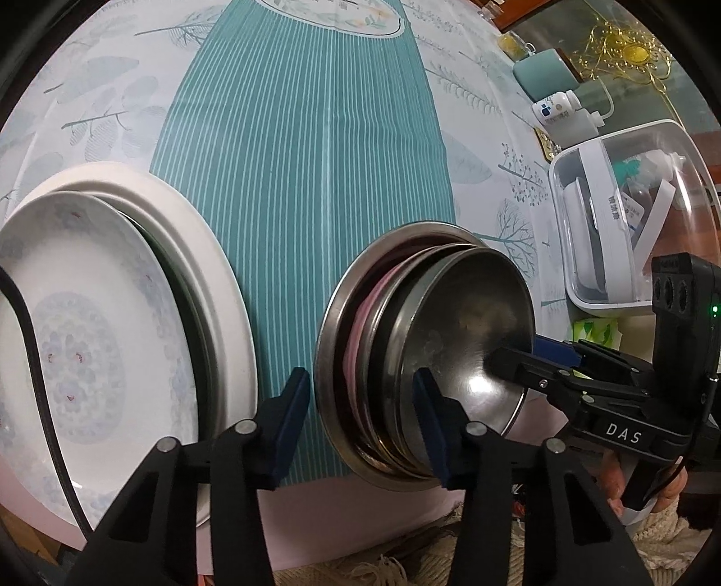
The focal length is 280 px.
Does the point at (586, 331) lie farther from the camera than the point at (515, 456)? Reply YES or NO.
YES

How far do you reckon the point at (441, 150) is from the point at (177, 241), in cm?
Approximately 22.5 cm.

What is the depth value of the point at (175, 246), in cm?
It's about 11.1 cm away.

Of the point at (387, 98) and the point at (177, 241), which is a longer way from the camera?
Looks like the point at (387, 98).

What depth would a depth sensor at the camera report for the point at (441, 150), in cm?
It's about 21.8 cm away.

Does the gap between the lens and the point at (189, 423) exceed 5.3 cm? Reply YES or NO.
YES

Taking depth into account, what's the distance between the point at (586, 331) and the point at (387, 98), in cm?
Somewhere around 39.6 cm.

